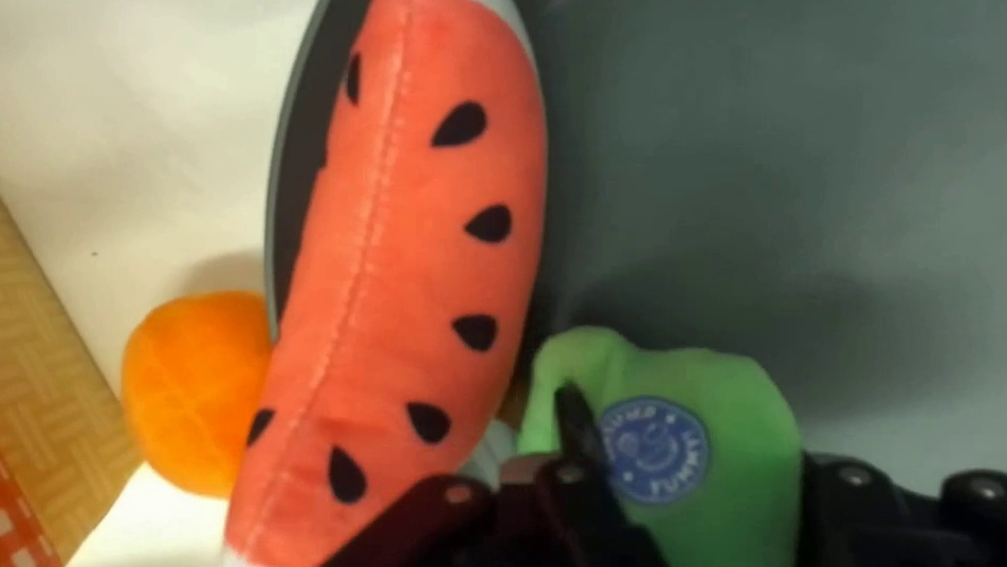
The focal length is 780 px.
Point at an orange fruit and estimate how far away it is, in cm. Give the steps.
Pixel: (195, 396)
Edge pixels: (166, 480), (213, 292)
Span in the image = sqrt((213 - 166)^2 + (480 - 292)^2) = 194 px
True span: about 5.0 cm
Depth = focal length * true span / span in the image = 780 * 5.0 / 194 = 20.1 cm
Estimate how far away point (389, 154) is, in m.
0.150
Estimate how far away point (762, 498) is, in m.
0.133
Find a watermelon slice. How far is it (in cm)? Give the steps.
Pixel: (417, 245)
Edge pixels: (295, 260), (524, 320)
Span in the image = sqrt((524 - 295)^2 + (320 - 260)^2) = 237 px
True span: about 5.0 cm
Depth = focal length * true span / span in the image = 780 * 5.0 / 237 = 16.5 cm
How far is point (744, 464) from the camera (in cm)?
13.3
